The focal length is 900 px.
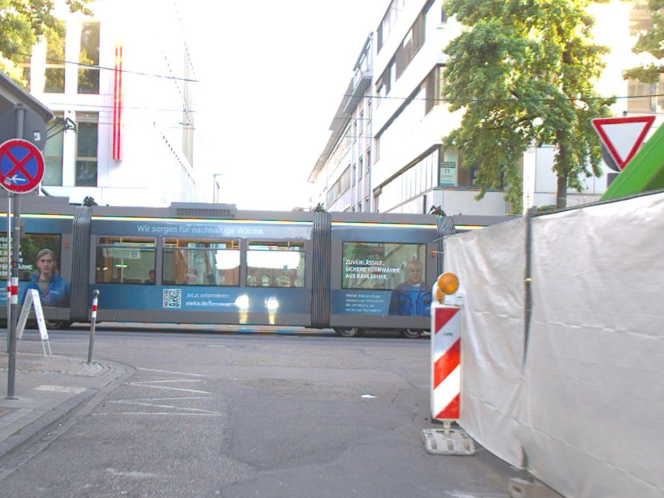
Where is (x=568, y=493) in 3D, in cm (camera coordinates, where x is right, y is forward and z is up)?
(150, 578, -149)

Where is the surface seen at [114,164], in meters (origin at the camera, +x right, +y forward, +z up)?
(-8.50, 34.61, 3.17)

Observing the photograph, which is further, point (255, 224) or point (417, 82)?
point (417, 82)

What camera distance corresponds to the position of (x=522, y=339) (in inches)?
267

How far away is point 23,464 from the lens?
24.3 ft

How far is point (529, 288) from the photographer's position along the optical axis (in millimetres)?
6650

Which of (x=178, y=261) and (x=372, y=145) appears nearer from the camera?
(x=178, y=261)

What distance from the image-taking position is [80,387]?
11982 millimetres

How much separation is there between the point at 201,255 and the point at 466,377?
1638 centimetres

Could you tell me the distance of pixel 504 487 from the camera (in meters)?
7.28

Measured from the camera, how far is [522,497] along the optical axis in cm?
656

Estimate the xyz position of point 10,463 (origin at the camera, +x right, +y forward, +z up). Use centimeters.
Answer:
(-269, 731, -171)

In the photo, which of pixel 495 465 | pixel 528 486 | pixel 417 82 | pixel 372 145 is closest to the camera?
pixel 528 486

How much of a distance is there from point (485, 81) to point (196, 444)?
22.3 meters

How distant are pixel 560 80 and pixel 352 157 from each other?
35.0 metres

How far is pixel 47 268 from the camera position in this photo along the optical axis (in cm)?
2388

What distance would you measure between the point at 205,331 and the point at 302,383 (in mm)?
13490

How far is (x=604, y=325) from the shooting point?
516cm

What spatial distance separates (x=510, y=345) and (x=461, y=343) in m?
1.35

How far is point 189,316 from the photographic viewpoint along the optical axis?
24.2 m

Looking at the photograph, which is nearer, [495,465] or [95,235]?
[495,465]

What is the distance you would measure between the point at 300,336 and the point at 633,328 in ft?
68.4

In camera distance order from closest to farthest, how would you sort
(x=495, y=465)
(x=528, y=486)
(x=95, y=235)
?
(x=528, y=486) < (x=495, y=465) < (x=95, y=235)
